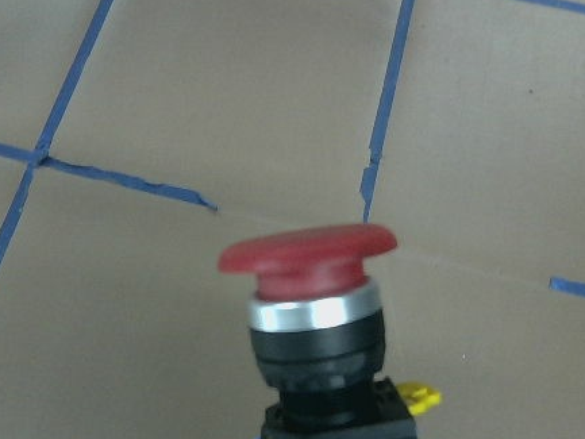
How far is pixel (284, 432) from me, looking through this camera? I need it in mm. 127mm.
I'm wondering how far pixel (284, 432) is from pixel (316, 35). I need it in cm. 43.5cm.
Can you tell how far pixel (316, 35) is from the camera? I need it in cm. 51.6cm.
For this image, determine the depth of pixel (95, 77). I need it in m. 0.491m.
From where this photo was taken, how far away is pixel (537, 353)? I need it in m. 0.410m.
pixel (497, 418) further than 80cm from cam Nope.
